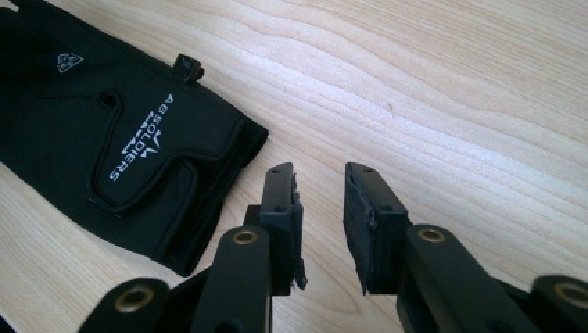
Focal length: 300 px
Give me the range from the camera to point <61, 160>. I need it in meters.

Approx. 0.161 meters

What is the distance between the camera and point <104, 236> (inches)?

Approx. 5.8 inches

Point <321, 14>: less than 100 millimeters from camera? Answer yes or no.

No

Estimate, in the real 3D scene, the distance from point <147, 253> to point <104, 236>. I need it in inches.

Approx. 0.9 inches

